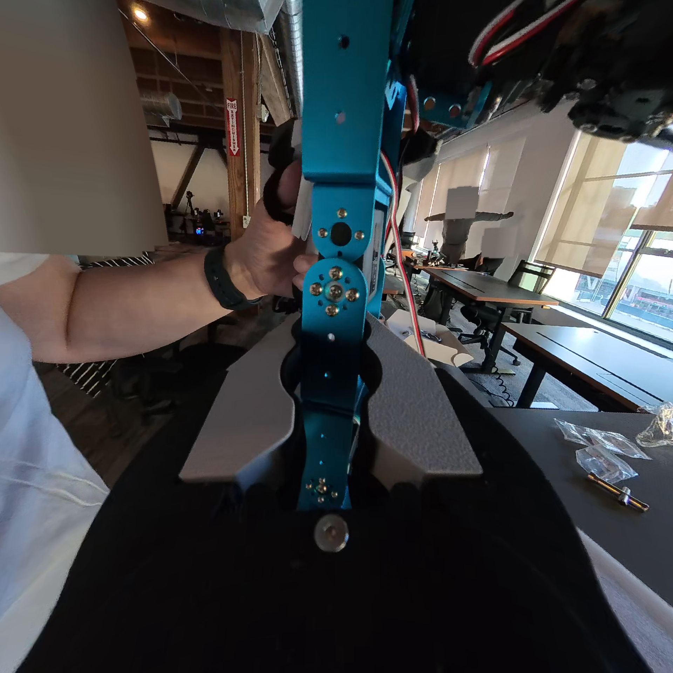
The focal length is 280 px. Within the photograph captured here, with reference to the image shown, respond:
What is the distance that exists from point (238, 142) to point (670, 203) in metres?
4.405

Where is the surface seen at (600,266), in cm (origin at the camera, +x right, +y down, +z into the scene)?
(327.1, -86.1, 349.2)

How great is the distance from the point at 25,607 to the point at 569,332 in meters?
2.566

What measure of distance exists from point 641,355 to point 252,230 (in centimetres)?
244.5

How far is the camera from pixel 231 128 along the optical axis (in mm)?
2705

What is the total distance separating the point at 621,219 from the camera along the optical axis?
3320mm

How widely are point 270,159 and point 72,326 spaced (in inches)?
9.91

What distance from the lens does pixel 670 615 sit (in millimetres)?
193

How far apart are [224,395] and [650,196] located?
4780 millimetres

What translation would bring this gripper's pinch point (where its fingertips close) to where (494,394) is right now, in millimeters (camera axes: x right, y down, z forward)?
(1324, 500, 2217)

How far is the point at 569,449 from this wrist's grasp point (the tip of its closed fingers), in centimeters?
36.8

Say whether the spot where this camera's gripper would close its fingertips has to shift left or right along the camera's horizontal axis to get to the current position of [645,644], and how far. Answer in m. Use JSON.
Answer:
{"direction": "right", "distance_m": 0.198}

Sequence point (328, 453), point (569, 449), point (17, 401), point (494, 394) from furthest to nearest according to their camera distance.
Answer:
point (494, 394)
point (569, 449)
point (17, 401)
point (328, 453)

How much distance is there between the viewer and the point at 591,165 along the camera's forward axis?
3695 millimetres

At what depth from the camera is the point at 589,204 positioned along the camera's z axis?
369.7cm

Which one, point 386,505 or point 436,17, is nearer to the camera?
point 386,505

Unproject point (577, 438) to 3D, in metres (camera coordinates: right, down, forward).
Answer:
(0.302, 0.128, 0.353)

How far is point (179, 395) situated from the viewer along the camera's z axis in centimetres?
126.9

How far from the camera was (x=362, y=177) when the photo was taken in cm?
8.8

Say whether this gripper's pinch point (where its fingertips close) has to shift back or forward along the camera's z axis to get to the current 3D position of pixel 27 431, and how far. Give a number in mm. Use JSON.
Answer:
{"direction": "forward", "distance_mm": 41}

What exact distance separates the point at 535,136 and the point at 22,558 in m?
6.191

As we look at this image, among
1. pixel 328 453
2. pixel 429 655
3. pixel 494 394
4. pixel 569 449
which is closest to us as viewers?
pixel 429 655

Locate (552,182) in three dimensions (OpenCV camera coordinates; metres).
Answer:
(3.093, -2.208, 4.048)

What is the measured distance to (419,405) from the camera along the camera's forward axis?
81mm

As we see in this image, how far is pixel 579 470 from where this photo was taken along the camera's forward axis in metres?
0.311

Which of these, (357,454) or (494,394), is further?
(494,394)

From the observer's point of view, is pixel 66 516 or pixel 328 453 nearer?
pixel 328 453
